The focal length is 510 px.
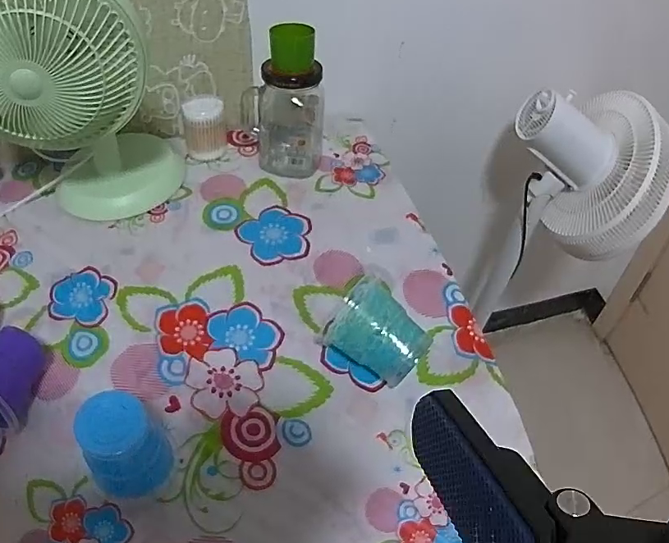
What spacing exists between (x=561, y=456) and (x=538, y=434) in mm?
95

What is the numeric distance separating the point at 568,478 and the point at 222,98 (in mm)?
1209

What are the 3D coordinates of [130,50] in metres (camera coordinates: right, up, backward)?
(-0.176, 0.202, -0.399)

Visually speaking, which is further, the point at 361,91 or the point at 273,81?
the point at 361,91

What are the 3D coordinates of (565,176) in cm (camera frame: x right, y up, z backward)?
(38.1, 14.3, -74.7)

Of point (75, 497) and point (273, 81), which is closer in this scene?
point (75, 497)

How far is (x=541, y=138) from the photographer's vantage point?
699mm

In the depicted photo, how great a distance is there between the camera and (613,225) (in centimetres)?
68.3

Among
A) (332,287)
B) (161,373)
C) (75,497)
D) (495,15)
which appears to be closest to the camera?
(75,497)

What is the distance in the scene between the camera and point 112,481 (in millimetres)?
324

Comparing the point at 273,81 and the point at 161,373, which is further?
the point at 273,81

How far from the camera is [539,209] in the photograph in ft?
2.651

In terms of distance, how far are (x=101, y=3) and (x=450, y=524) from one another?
0.520 metres

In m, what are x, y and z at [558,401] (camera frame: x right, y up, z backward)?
(0.649, -0.358, -1.297)

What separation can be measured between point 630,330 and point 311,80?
1250 mm

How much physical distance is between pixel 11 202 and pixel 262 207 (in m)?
0.343

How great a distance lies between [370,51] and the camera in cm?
69.6

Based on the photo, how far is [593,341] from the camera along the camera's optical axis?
4.729 feet

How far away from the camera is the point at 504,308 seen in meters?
1.389

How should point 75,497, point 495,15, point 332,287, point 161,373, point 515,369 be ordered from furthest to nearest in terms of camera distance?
point 515,369
point 495,15
point 332,287
point 161,373
point 75,497

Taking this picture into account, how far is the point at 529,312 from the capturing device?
1429mm

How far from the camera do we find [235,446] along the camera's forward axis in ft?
1.290

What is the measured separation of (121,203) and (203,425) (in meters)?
0.306
